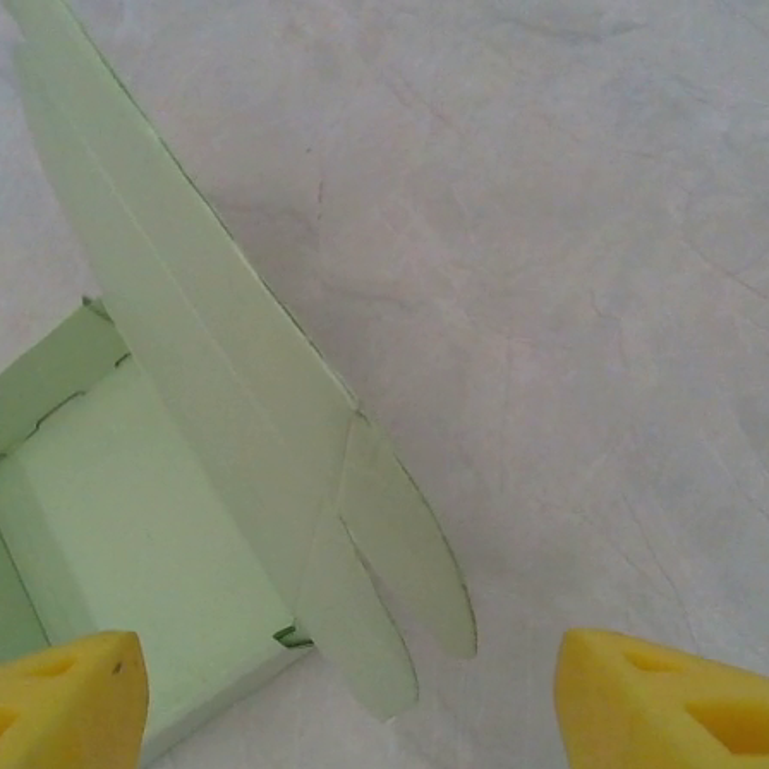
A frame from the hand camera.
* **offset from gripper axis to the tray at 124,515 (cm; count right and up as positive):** [-9, -9]
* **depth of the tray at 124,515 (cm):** 28
